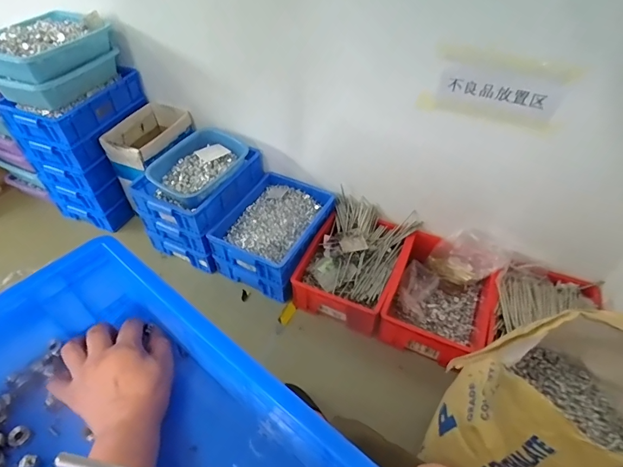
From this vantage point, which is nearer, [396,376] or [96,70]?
[396,376]

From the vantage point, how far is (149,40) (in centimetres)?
158.5

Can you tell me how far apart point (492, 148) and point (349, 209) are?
0.553 metres

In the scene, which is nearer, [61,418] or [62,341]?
[61,418]

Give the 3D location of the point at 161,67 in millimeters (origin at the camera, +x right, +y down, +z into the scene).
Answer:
(-619, -684, 1652)

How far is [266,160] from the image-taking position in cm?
163.9

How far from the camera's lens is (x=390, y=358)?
1288 mm

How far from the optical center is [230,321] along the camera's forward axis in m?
1.439

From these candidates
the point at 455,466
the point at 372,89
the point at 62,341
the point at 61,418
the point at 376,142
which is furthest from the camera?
the point at 376,142

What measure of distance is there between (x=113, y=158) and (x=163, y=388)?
1331 mm

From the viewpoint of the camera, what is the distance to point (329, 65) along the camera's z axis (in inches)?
49.52

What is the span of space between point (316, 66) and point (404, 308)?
2.823 feet

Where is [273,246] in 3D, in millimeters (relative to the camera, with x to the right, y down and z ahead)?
(-133, 44, 1395)

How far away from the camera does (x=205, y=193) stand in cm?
142.0

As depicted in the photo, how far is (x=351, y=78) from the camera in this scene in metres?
1.217

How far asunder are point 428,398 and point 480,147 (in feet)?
2.574

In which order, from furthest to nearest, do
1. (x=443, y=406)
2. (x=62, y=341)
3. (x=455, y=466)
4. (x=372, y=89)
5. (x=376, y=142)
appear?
1. (x=376, y=142)
2. (x=372, y=89)
3. (x=443, y=406)
4. (x=455, y=466)
5. (x=62, y=341)

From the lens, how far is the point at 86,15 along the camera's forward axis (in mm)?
1471

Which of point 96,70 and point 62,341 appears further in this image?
point 96,70

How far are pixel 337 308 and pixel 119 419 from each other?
0.975 m

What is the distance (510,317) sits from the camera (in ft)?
3.972

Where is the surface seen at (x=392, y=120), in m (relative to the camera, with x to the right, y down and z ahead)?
(0.253, -0.354, 1.260)

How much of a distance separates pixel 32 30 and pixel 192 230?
874 mm
